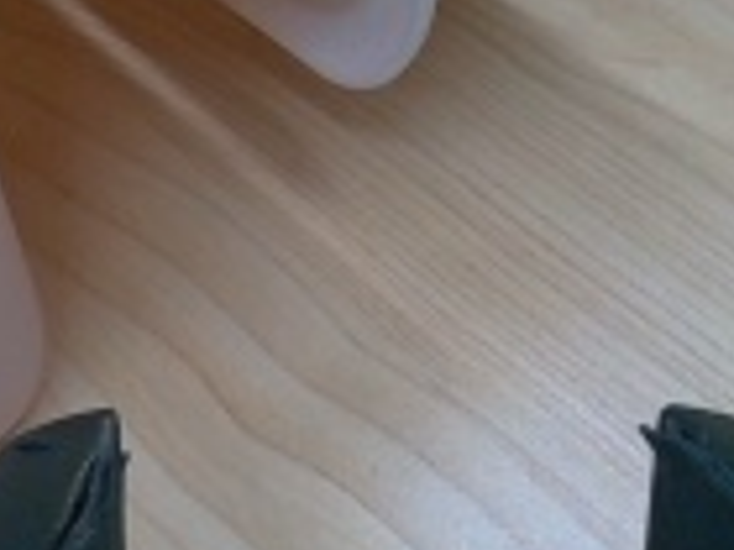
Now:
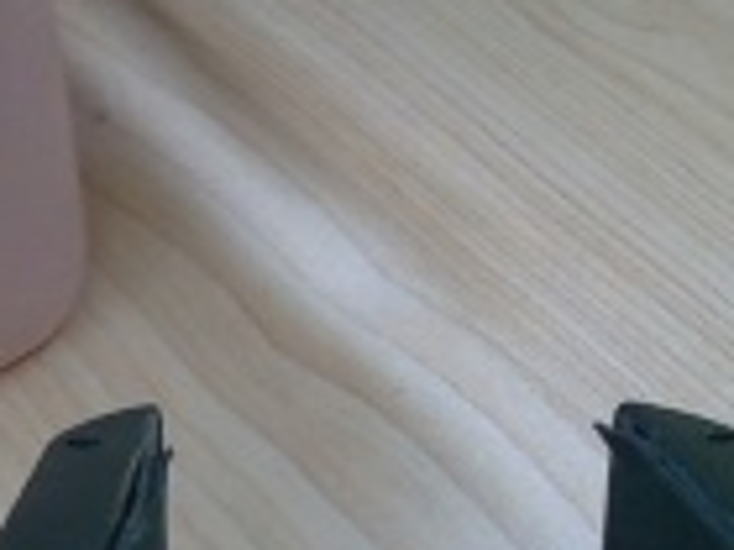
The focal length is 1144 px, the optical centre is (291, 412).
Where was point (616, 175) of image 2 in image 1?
[604, 224]
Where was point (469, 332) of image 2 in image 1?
[446, 403]
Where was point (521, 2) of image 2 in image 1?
[504, 44]
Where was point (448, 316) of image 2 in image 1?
[424, 387]
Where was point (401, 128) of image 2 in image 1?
[376, 187]
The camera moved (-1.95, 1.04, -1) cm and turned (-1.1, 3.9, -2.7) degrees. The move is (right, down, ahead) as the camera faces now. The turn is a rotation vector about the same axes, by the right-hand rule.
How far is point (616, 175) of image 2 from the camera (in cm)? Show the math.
In image 1: (604, 224)
Lens distortion: small
With the camera's turn undone = (604, 224) rotated by (1.1, -3.9, 2.7) degrees = (531, 218)
Parallax in x = 531 - 616 = -85 px
Pixels from centre = 531 - 291 = 240 px
Depth = (focal length * move right - pixels from centre * move ahead) / parallax = (1144 * (-1.95) - 240 * (-1)) / (-85) = (-2230.8 - (-240)) / (-85) = -1990.8 / (-85) = 23.4 cm
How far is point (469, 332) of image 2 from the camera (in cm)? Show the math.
In image 1: (446, 403)
Lens distortion: small
With the camera's turn undone = (446, 403) rotated by (1.1, -3.9, 2.7) degrees = (368, 387)
Parallax in x = 368 - 469 = -101 px
Pixels from centre = 368 - 291 = 77 px
Depth = (focal length * move right - pixels from centre * move ahead) / parallax = (1144 * (-1.95) - 77 * (-1)) / (-101) = (-2230.8 - (-77)) / (-101) = -2153.8 / (-101) = 21.3 cm
